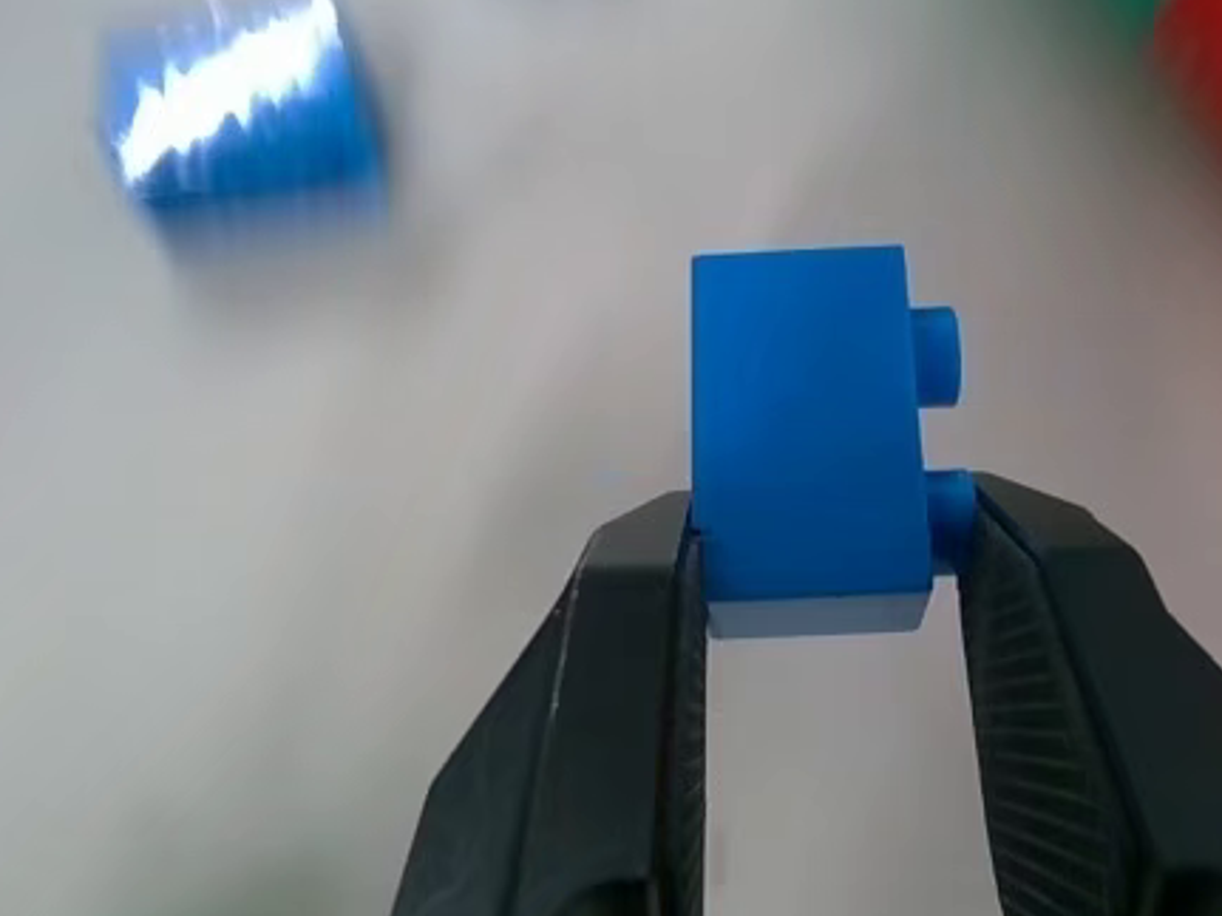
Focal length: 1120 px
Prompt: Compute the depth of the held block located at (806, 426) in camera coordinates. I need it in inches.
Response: 3.7 in

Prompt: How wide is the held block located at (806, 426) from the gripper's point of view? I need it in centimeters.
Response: 1.9 cm

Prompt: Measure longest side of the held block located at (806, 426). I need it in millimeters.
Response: 33 mm

